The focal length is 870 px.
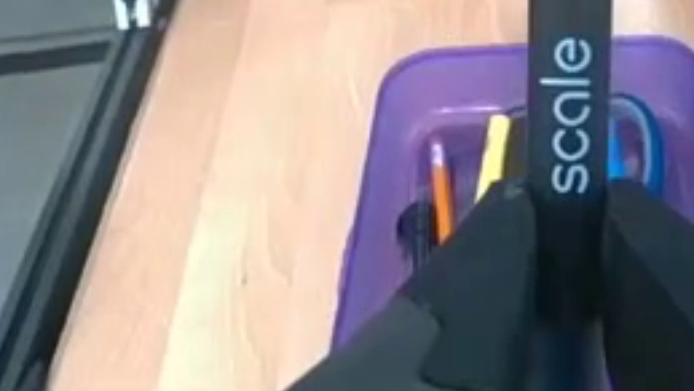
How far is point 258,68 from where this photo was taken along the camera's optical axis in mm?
457

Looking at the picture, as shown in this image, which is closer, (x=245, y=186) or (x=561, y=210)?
(x=561, y=210)

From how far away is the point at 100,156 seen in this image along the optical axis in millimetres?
436

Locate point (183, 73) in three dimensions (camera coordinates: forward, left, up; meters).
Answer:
(0.469, 0.083, 0.065)

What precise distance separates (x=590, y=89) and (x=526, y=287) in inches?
1.12

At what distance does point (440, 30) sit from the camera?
44.2 centimetres

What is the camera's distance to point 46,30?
74.46 inches

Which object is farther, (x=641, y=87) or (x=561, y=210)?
(x=641, y=87)

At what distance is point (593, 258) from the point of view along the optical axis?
99mm

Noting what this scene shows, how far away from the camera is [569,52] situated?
0.094 meters

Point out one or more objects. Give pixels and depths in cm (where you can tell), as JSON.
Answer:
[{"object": "purple supply box", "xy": [523, 151]}, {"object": "orange pencil", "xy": [438, 183], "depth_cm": 36.9}]

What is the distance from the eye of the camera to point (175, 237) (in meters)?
0.397

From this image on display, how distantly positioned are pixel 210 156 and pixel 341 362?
364 millimetres

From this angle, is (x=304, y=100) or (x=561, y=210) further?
(x=304, y=100)

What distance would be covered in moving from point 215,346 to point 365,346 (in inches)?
11.60

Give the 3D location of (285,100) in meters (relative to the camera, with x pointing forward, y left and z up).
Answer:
(0.436, 0.029, 0.047)

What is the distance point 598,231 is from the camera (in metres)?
0.098

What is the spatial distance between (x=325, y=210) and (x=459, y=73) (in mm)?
83
